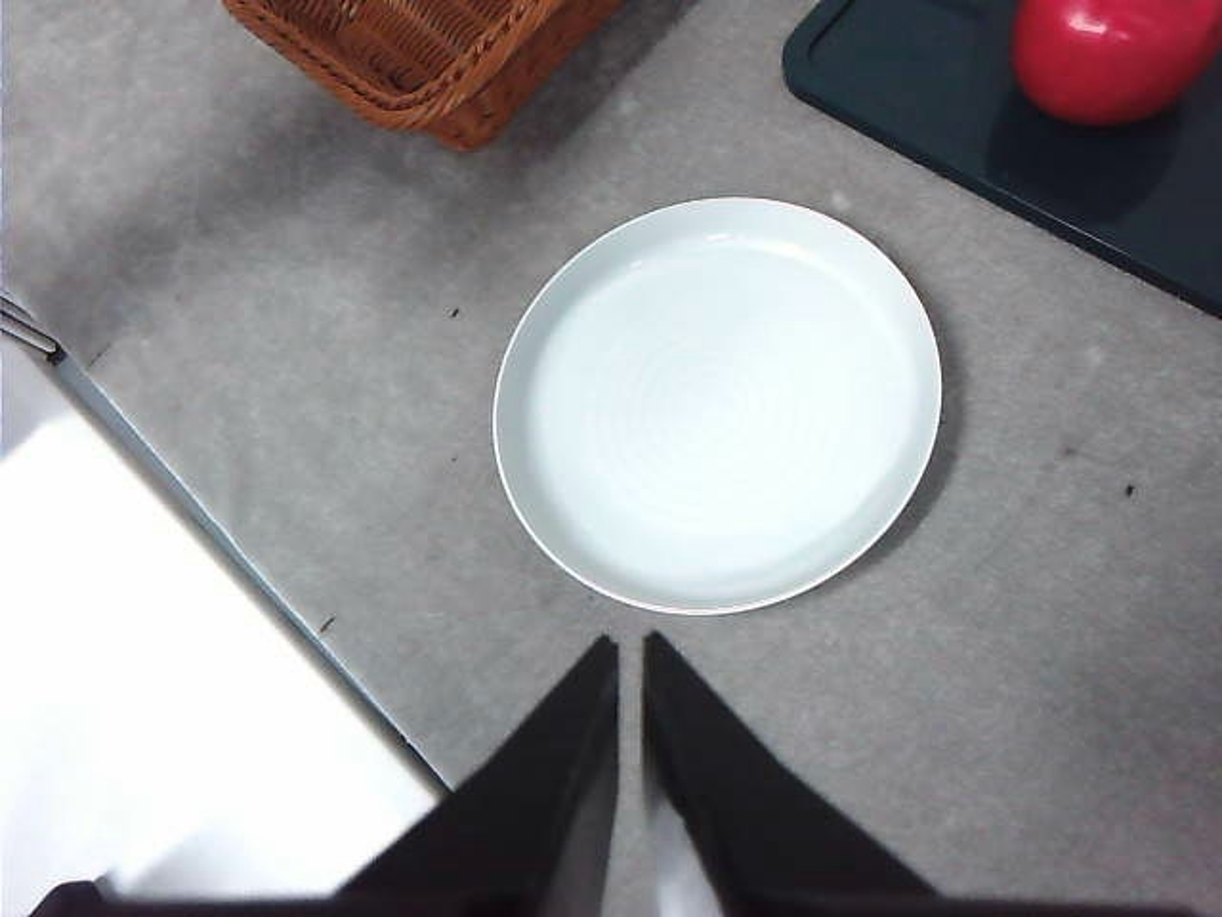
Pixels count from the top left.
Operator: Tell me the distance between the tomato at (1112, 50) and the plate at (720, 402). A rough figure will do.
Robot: Approx. 0.19m
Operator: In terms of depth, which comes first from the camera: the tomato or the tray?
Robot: The tomato
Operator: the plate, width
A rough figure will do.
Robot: Approx. 0.19m
